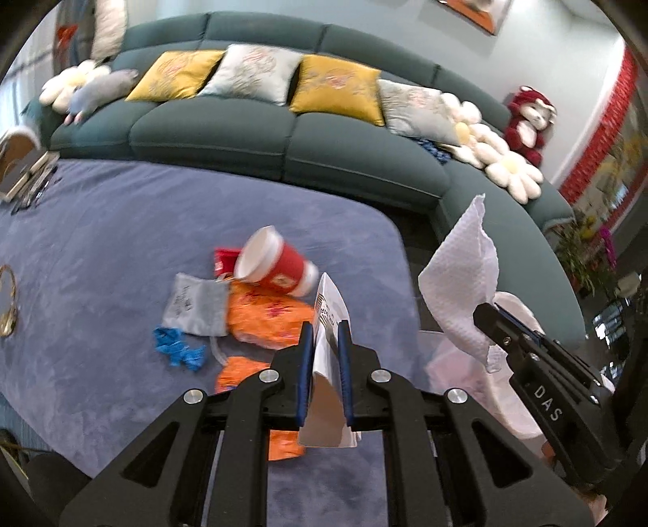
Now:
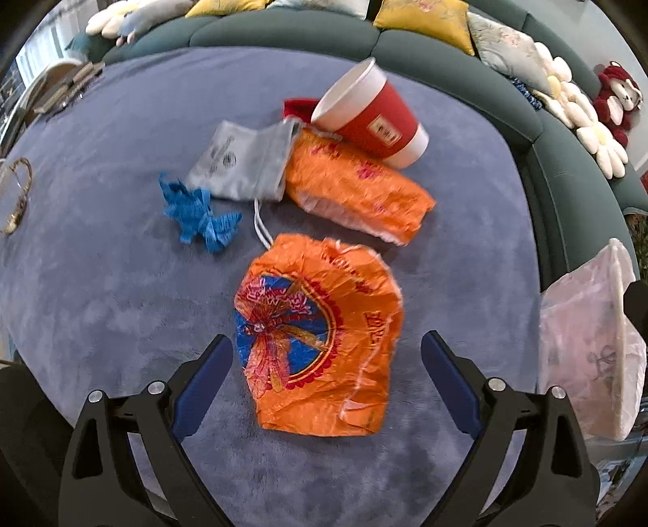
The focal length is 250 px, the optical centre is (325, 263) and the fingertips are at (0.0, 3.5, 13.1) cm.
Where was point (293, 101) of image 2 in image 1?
[221, 251]
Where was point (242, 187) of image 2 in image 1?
[201, 327]
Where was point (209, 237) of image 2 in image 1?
[190, 363]
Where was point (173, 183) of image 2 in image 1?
[158, 328]
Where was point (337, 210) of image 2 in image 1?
[259, 340]
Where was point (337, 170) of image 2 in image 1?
[257, 315]
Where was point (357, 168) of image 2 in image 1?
[269, 310]
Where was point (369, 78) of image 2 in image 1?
[271, 251]
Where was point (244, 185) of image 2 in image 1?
[202, 326]
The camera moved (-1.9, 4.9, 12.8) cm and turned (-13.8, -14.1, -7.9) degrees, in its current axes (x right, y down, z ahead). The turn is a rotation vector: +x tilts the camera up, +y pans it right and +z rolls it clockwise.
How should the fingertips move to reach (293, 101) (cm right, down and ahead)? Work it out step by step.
In image 1: (221, 251)
Lens distortion: too large to triangulate
Depth by eye ≈ 21.0 cm
Right of the camera ≈ -3.2 cm
Down from the camera ≈ -16.1 cm
From the fingertips = (right, down, depth) − fingertips = (-3.2, -16.1, 21.0) − (0.0, 3.5, 13.1) = (-3.2, -19.6, 7.9) cm
Between the fingers? no
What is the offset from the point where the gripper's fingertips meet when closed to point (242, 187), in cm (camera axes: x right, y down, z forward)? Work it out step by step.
In image 1: (201, 327)
Lens distortion: too large to triangulate
Depth by eye ≈ 17.9 cm
Right of the camera ≈ -6.3 cm
Down from the camera ≈ -5.8 cm
From the fingertips = (right, down, depth) − fingertips = (-6.3, -5.8, 17.9) − (0.0, 3.5, 13.1) = (-6.3, -9.3, 4.8) cm
Between the fingers? no
